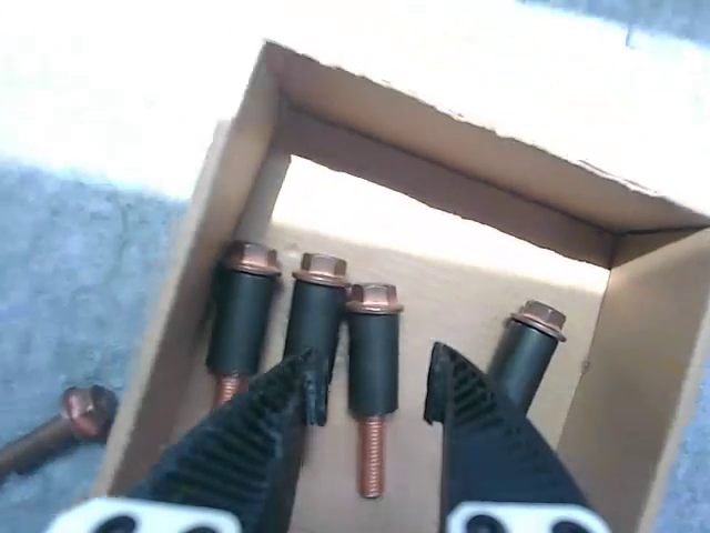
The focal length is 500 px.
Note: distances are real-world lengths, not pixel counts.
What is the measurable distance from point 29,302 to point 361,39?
149 mm

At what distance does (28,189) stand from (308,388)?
129 millimetres

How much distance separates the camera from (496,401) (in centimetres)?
10.4

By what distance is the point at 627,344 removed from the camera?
177mm

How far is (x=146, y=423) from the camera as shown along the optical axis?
0.464ft

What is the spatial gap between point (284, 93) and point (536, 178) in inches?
3.51

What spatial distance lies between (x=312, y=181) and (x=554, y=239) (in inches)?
3.76

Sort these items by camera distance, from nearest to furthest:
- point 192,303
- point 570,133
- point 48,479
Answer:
point 192,303 < point 48,479 < point 570,133

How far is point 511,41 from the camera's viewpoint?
0.193m

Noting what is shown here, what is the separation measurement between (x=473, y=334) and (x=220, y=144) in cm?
11.5

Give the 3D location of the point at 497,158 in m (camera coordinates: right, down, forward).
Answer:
(0.042, -0.035, 0.162)

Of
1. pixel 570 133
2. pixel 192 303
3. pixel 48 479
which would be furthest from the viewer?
pixel 570 133

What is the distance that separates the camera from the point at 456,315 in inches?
7.48

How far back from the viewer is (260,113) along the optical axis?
0.148 m

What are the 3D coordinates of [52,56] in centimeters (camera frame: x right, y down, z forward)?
(-10.8, -7.2, 17.1)

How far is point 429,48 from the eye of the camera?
0.189 metres

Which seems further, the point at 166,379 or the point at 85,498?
the point at 85,498

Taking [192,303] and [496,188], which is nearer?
[192,303]

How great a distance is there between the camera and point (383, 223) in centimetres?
18.6

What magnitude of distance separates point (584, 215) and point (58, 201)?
0.189 m

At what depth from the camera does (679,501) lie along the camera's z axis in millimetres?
204

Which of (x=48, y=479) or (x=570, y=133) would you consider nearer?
(x=48, y=479)

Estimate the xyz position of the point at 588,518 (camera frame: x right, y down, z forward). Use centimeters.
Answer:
(3.2, 3.7, 7.4)
